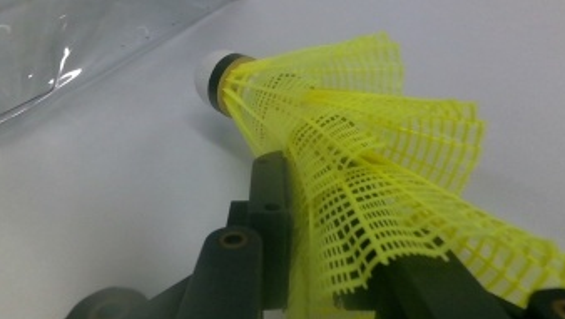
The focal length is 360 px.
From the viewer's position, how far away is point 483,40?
0.204 meters

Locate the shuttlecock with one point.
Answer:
(370, 177)

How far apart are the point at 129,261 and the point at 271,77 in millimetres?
84

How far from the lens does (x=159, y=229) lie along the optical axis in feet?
0.450

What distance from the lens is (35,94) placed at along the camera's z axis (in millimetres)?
183

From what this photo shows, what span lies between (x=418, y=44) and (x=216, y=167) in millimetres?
133

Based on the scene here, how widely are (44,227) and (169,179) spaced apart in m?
0.051

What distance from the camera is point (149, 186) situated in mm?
149

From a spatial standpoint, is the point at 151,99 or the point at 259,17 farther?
the point at 259,17

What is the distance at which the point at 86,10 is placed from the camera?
0.230 metres

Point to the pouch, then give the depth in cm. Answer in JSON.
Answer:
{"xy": [19, 35], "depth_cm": 21.6}

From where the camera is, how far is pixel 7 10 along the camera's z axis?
23.3 centimetres

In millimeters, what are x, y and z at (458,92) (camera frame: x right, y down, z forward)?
(86, -32, 178)

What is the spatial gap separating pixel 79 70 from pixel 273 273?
0.581 feet

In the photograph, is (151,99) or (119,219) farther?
(151,99)

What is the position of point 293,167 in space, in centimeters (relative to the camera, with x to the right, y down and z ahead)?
(0.3, 0.2, 9.4)

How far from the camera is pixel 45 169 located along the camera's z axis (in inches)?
6.10

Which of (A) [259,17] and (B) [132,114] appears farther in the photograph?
(A) [259,17]

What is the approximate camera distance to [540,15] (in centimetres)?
21.7
